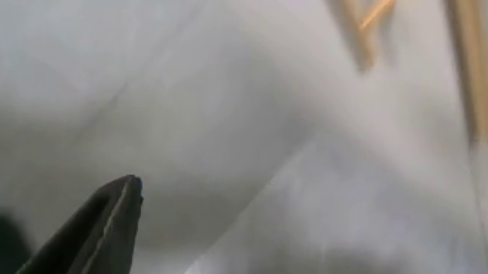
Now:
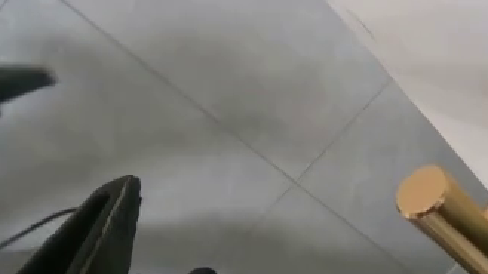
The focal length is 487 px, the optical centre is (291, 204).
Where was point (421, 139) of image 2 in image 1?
[229, 74]
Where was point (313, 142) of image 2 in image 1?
[119, 73]
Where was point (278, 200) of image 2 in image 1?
[83, 134]
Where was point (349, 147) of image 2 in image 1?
[157, 79]
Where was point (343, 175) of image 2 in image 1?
[152, 108]
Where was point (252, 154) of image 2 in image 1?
[50, 84]
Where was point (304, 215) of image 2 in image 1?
[113, 149]
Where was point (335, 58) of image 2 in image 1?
out of view
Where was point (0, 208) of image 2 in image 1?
out of view
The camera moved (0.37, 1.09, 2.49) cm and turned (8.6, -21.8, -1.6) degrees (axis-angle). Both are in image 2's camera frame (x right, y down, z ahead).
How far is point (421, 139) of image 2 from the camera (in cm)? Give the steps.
In image 1: (229, 74)
Lens distortion: small
With the camera's turn undone = (229, 74) rotated by (-8.6, 21.8, 1.6) degrees = (419, 149)
Parallax in y = 149 − 139 = 10 px
Pixels from centre = 149 − 204 = -55 px
Depth = (focal length × move down − pixels from centre × move ahead) ÷ parallax = (487 × 1.09 − (-55) × 2.49) ÷ 10 = (530.83 − (-136.95)) ÷ 10 = 667.78 ÷ 10 = 66.8 cm
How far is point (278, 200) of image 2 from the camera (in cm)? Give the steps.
In image 1: (83, 134)
Lens distortion: small
With the camera's turn undone = (83, 134) rotated by (-8.6, 21.8, 1.6) degrees = (282, 208)
Parallax in y = 208 − 200 = 8 px, too small to triangulate
Estimated depth ≈ 68.0 cm
